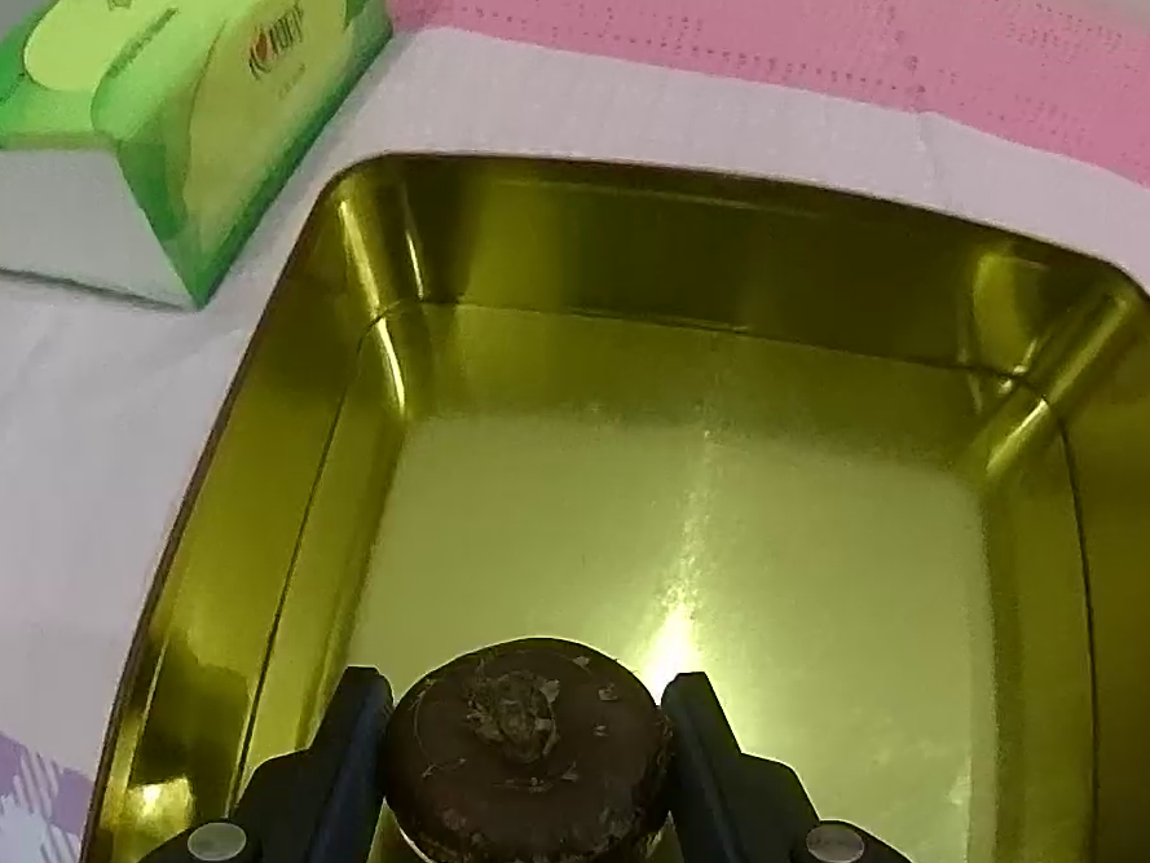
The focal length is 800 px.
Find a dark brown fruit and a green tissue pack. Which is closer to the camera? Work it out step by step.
Dark brown fruit: at (529, 754), depth ≈ 10.3 cm
Green tissue pack: at (127, 136), depth ≈ 15.1 cm
Comparison: 10.3 < 15.1
Answer: dark brown fruit
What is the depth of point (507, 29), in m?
0.249
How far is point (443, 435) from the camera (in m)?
0.173
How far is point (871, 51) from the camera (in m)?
0.240
